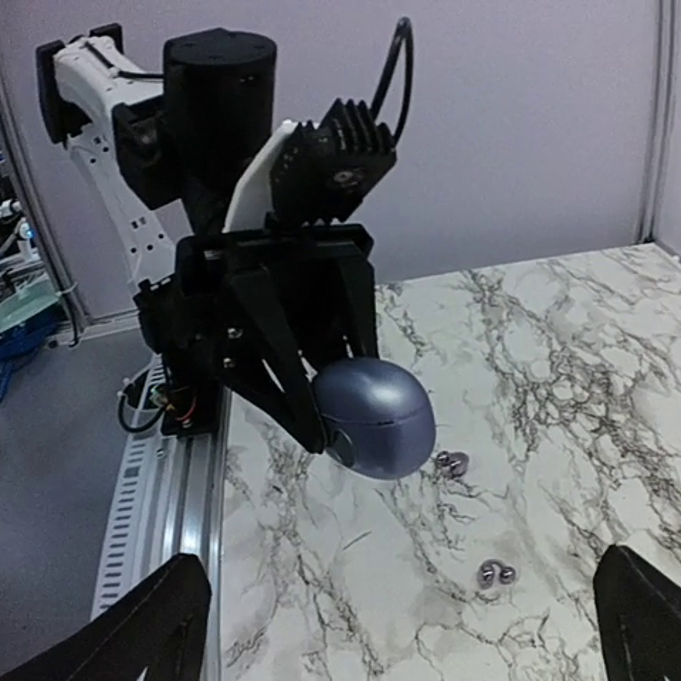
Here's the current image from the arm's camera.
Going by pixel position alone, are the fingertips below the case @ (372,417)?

Yes.

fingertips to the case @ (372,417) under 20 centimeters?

Yes.

